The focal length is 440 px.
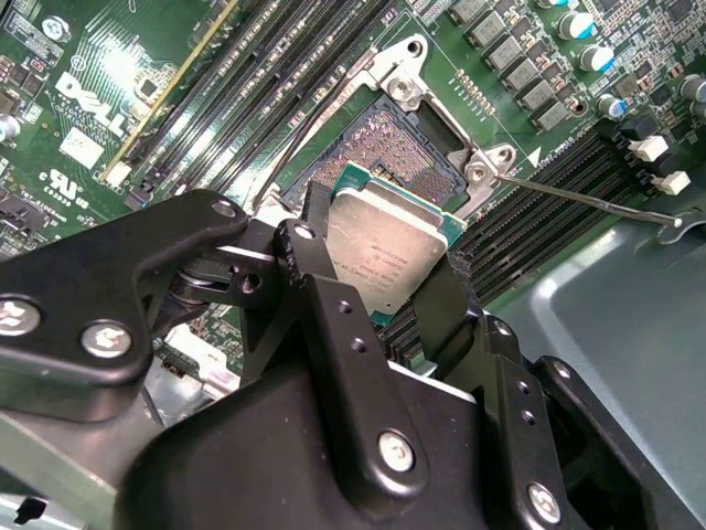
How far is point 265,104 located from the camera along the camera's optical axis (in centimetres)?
16.2

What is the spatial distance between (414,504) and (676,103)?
18.6cm

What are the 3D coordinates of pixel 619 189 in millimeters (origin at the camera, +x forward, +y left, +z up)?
(184, -114, 31)

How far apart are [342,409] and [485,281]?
0.155 meters

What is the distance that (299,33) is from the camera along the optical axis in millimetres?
150

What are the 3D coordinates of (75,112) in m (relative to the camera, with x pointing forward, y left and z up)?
(0.162, 0.104, 0.057)

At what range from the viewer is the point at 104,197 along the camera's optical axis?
18.0cm

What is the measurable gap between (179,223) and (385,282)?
7.5cm

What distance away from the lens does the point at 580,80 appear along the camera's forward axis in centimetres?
16.3

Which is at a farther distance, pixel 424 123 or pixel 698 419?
pixel 424 123

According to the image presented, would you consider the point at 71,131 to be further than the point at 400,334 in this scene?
No

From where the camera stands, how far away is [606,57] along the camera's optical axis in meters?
0.151

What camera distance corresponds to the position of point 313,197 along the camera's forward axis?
0.132 m

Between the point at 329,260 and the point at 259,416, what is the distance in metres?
0.049

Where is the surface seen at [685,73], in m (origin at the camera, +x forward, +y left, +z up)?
(0.163, -0.126, 0.071)

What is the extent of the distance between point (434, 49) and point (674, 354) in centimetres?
13.6

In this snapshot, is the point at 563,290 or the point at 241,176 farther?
the point at 563,290

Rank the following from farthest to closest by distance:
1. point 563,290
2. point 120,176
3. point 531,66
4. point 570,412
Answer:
point 563,290 → point 120,176 → point 531,66 → point 570,412

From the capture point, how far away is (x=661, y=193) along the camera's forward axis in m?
0.173

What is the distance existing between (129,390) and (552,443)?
0.075m

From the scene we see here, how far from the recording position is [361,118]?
6.51 inches

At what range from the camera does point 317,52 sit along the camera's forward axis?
0.505ft

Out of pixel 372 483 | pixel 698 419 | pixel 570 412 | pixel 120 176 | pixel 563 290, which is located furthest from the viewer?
pixel 563 290
